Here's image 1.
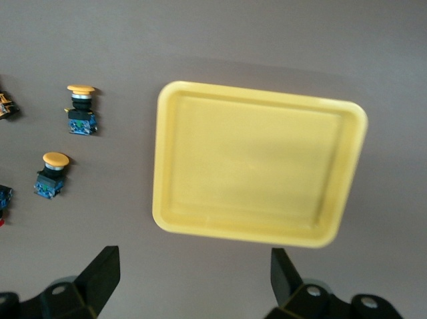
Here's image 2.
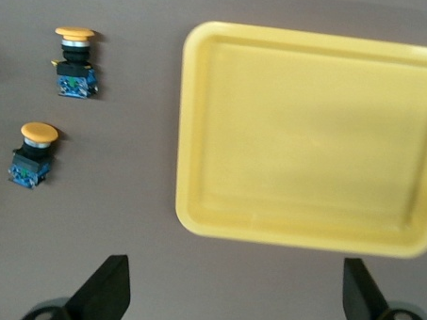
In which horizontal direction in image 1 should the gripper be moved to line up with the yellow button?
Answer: Left.
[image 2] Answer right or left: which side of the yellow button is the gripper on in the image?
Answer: Right.
